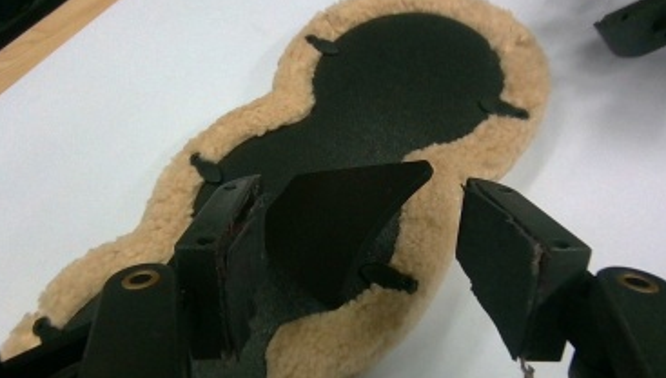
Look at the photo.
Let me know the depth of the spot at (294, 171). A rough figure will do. 174mm.
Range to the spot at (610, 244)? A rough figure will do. 163mm.
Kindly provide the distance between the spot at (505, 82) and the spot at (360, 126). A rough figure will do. 67mm.
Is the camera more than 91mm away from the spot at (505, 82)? Yes.
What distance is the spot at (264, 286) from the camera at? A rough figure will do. 147mm.
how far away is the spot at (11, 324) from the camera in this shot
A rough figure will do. 188mm.
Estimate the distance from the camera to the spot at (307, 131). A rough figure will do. 184mm.
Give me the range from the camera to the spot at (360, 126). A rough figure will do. 180mm.
